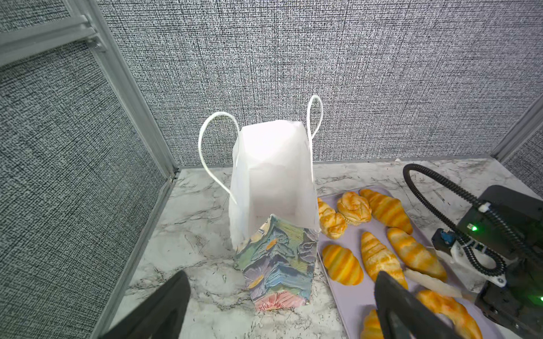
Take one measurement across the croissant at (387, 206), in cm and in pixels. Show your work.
Real size: about 6.7 cm
Opposite edges: (382, 223), (391, 197)
Size in the image = sqrt((391 - 382)^2 + (223 - 197)^2) = 28 px
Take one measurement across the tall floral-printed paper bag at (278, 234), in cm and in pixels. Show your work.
Real size: about 33.4 cm
Opposite edges: (259, 123), (291, 306)
Size in the image = sqrt((291 - 259)^2 + (306 - 123)^2) = 186 px
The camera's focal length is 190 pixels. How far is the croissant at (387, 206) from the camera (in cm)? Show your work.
Depth = focal length * real size / size in the image = 190 * 6.7 / 28 = 45.5 cm
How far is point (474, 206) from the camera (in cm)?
23.7
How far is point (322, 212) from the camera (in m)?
0.478
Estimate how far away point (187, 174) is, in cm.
63.8
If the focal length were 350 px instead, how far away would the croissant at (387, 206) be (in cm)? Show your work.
Depth = focal length * real size / size in the image = 350 * 6.7 / 28 = 83.8 cm
